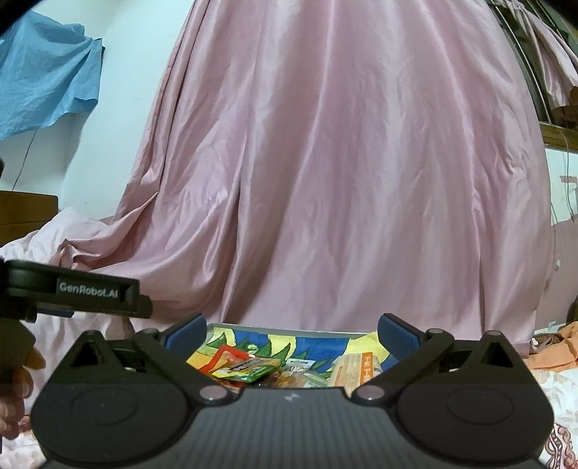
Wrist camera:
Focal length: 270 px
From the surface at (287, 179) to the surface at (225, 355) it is 40.6 centimetres.
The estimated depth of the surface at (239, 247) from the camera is 51.6 centimetres.
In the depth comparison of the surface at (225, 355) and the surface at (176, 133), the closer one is the surface at (225, 355).
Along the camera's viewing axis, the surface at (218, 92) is 59.9 centimetres out.
